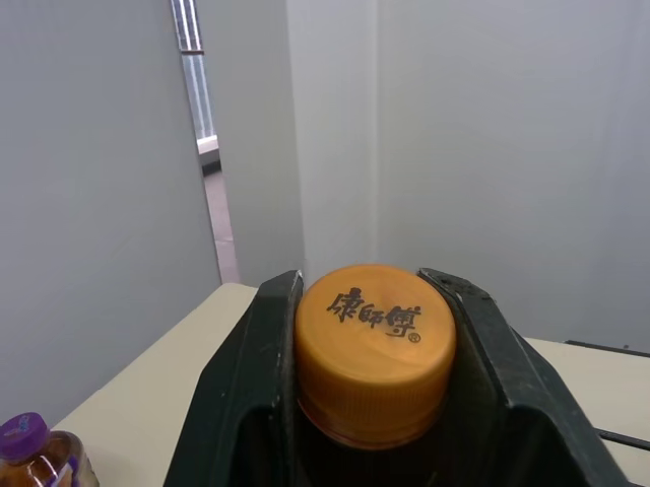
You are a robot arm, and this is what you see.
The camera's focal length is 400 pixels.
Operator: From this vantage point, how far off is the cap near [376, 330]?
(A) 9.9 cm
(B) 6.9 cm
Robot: (B)
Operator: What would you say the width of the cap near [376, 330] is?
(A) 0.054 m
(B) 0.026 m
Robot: (B)
